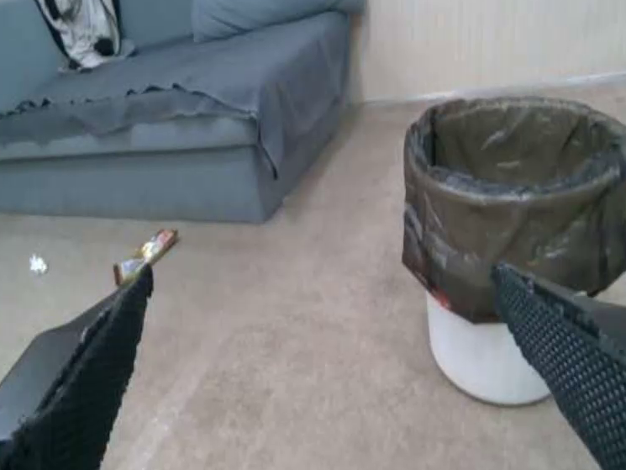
Camera distance of the point at x=135, y=461, in centimeters? Answer: 58.8 cm
How far off is the point at x=254, y=121 from whoever took this picture, in centimeters? Answer: 97.5 cm
Would the point at x=71, y=6 be more than 300 cm from the camera in this shot? Yes or no? Answer: no
From the camera's point of view, which is nearer: the point at x=569, y=90 or the point at x=181, y=409? Answer: the point at x=181, y=409
What's the depth to the point at x=147, y=455, in centimeters? Answer: 59.3 cm
How much distance separates the camera from the point at x=620, y=95, in centimeters? Answer: 134.5 cm
Between the point at x=181, y=409 and the point at x=71, y=6, what's the distance, in centimeters? Answer: 173.0 cm
